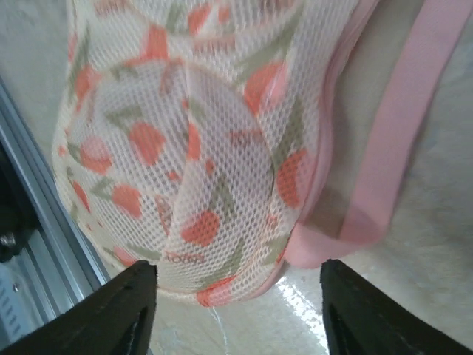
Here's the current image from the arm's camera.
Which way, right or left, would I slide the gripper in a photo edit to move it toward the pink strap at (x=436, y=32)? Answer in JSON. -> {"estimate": "right"}
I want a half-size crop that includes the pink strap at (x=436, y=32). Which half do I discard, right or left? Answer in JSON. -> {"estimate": "left"}
